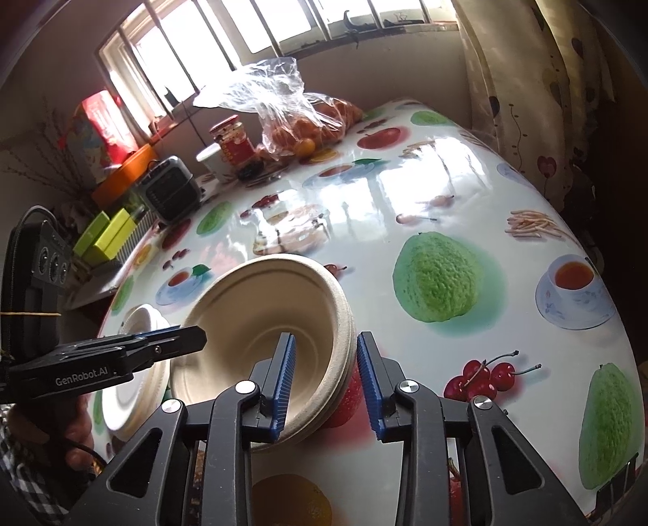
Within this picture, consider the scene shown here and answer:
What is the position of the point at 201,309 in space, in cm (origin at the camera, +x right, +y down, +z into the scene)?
(-9.4, 2.6, 17.5)

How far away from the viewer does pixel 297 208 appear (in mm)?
323

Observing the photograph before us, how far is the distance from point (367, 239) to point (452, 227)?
84 mm

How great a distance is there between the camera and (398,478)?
0.348 ft

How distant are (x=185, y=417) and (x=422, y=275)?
0.604 feet

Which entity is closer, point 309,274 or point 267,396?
point 267,396

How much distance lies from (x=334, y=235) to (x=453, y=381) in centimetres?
18.3

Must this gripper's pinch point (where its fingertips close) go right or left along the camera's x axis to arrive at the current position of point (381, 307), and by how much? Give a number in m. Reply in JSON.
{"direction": "right", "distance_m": 0.044}

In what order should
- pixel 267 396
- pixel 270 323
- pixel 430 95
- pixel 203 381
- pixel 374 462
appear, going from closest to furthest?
pixel 267 396 < pixel 374 462 < pixel 203 381 < pixel 270 323 < pixel 430 95

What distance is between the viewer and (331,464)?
0.411 feet

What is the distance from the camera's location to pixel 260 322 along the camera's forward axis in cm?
18.7

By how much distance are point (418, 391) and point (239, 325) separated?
0.486ft

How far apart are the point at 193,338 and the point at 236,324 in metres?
0.039

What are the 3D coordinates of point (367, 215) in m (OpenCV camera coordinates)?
(0.048, -0.065, 0.262)

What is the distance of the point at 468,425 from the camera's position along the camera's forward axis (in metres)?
0.061

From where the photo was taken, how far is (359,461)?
0.398 ft

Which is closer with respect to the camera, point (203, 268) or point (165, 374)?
point (165, 374)

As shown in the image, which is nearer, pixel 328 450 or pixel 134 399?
pixel 328 450

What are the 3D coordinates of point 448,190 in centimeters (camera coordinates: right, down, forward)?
(13.7, -9.2, 23.6)

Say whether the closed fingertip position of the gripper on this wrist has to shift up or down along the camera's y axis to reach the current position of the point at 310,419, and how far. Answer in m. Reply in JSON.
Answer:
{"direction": "down", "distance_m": 0.029}

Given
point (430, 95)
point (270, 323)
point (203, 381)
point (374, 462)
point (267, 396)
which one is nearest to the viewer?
point (267, 396)

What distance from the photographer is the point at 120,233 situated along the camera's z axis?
0.548 m

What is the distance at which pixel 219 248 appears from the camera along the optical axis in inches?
13.19

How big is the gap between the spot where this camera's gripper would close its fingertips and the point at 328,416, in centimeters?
3.8

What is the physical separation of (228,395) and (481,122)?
0.772 m

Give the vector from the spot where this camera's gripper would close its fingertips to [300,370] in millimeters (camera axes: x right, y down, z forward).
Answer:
(-17, 30, 37)

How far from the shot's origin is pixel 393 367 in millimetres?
93
